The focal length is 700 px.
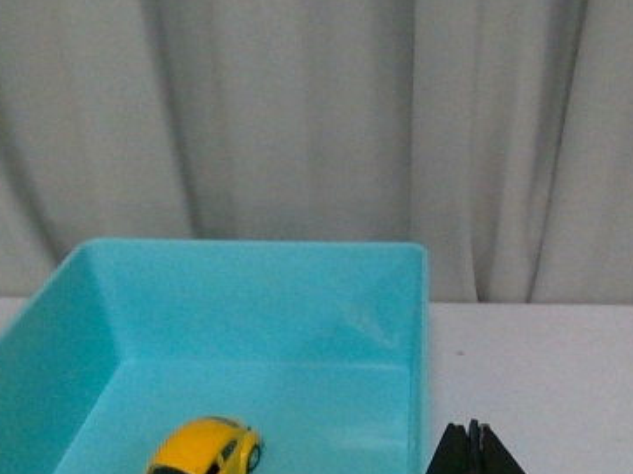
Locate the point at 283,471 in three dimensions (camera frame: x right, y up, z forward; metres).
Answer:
(-0.020, -0.147, 0.431)

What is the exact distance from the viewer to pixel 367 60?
49.7 cm

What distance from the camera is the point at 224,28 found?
1.600ft

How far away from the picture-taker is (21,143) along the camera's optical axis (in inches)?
22.04

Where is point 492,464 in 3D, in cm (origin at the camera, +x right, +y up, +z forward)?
(2.2, -2.8, 8.4)

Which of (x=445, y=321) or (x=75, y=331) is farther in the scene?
(x=445, y=321)

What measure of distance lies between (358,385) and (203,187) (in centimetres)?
20.0

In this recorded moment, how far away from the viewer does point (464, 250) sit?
0.56 metres

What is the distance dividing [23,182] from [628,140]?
464 mm

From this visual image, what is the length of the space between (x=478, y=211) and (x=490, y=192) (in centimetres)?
1.9

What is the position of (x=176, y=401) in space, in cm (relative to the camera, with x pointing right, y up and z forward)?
(-9.8, -11.7, 50.0)

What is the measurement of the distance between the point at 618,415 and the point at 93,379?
0.37 metres

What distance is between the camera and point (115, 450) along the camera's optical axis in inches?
18.07

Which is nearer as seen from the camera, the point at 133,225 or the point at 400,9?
the point at 400,9

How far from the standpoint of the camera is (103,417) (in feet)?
1.61

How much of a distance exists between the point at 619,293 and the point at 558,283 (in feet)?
0.18

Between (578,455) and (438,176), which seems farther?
(438,176)

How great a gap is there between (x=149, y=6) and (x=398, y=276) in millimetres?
244

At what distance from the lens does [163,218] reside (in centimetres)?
56.7

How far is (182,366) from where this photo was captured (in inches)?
21.04

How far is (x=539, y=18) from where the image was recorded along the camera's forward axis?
0.47m
